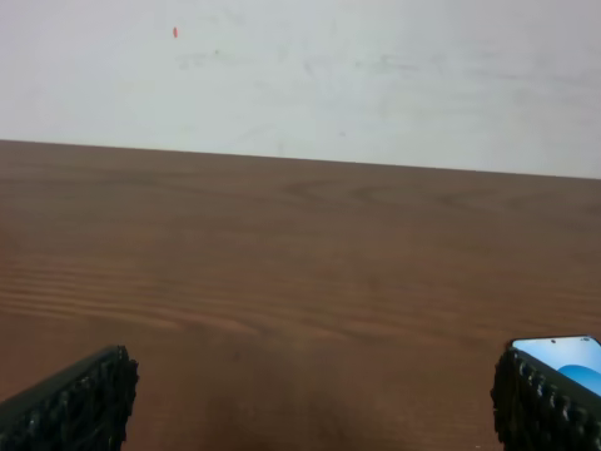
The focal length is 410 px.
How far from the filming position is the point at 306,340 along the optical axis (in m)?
0.316

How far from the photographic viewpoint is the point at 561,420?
0.068 m

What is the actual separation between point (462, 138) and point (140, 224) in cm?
45.1

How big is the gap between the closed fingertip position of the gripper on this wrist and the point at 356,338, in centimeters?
23.4

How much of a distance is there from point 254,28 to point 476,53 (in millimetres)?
293

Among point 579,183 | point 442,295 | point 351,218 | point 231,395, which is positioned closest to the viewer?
point 231,395

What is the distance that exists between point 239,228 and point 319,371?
20.3cm

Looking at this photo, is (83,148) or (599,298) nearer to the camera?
(599,298)

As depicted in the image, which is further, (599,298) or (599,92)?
(599,92)

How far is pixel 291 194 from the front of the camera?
52.0 cm

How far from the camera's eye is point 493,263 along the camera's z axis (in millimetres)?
410

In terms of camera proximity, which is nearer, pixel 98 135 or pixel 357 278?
pixel 357 278

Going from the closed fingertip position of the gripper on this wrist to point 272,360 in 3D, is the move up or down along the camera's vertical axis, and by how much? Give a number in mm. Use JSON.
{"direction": "down", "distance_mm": 65}

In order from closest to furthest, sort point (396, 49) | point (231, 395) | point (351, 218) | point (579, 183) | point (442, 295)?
point (231, 395) < point (442, 295) < point (351, 218) < point (396, 49) < point (579, 183)

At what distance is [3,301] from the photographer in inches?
13.44

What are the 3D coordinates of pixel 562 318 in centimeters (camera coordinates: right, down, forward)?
(23.0, 8.2, 34.3)

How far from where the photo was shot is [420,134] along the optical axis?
588 millimetres

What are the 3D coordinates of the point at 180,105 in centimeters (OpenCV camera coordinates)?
(-17.0, -17.0, 58.7)

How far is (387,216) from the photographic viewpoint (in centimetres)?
48.2

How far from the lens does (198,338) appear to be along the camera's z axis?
314 millimetres

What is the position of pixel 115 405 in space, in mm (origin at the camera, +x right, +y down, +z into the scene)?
(-40, 39, 89)

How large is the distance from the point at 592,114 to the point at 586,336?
0.384m

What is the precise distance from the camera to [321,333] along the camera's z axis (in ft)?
1.055

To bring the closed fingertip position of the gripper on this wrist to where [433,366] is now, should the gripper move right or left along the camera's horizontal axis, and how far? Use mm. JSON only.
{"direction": "right", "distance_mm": 96}

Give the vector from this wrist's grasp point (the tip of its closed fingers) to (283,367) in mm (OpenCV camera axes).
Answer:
(-15, 69, 199)

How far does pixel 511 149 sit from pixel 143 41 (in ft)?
1.773

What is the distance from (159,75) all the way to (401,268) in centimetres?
42.0
